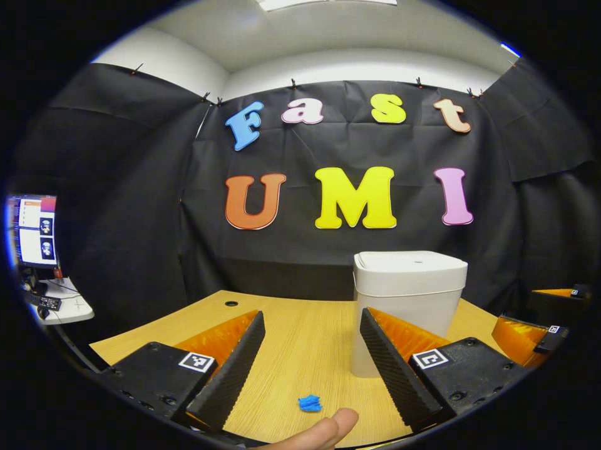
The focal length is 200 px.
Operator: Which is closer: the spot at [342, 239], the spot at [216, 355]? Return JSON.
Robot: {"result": "spot at [216, 355]"}
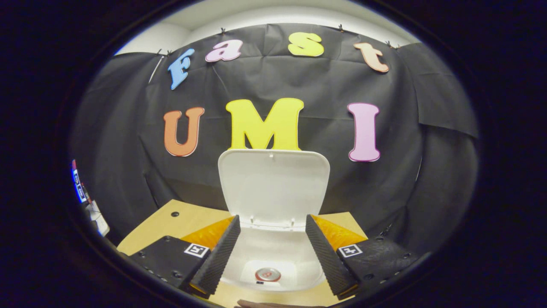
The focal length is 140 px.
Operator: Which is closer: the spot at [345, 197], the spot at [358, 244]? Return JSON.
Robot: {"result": "spot at [358, 244]"}
